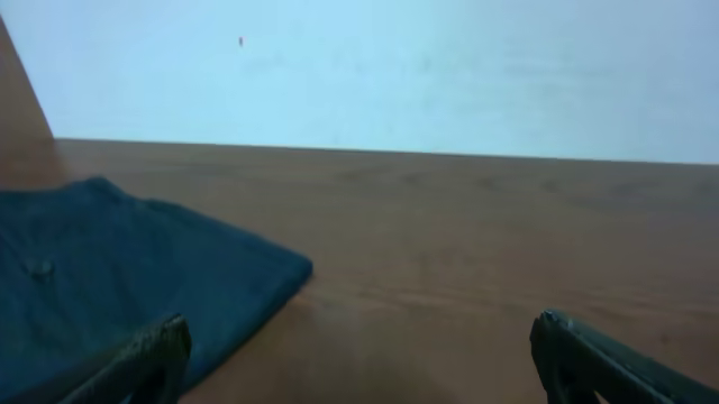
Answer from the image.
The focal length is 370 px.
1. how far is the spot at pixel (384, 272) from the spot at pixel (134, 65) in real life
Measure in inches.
Roughly 20.4 inches in a straight line.
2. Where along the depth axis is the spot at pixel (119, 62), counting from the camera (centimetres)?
56.7 centimetres, roughly.
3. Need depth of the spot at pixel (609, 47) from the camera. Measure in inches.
I'd estimate 20.5 inches.
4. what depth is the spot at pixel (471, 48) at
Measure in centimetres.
The camera is 52.9 centimetres from the spot at pixel (471, 48).
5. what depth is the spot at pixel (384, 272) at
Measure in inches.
Roughly 14.2 inches.
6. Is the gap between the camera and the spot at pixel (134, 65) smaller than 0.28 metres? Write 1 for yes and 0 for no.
0
